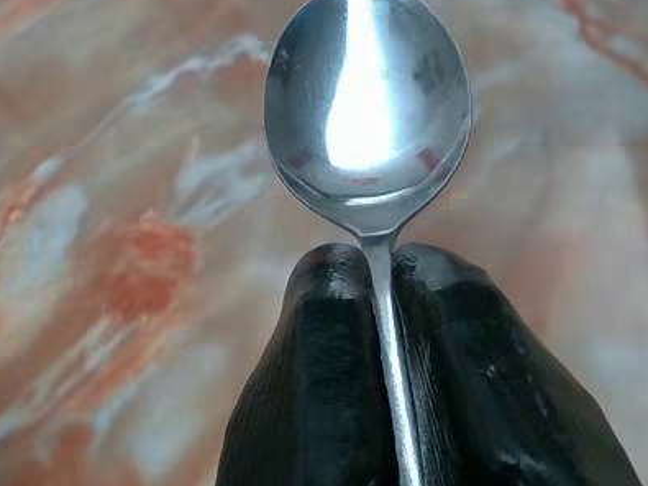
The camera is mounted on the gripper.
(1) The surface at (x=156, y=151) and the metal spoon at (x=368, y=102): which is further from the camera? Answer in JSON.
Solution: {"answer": "surface at (x=156, y=151)"}
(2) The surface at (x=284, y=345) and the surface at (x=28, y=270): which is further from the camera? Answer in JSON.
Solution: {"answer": "surface at (x=28, y=270)"}
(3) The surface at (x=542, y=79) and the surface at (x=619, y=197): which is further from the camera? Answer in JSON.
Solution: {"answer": "surface at (x=542, y=79)"}
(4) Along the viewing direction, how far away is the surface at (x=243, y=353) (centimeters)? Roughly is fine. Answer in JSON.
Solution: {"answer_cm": 20}
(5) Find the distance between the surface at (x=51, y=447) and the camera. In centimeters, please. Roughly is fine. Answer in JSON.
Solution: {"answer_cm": 20}
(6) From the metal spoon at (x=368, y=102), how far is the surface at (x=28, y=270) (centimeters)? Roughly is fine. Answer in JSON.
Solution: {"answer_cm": 18}
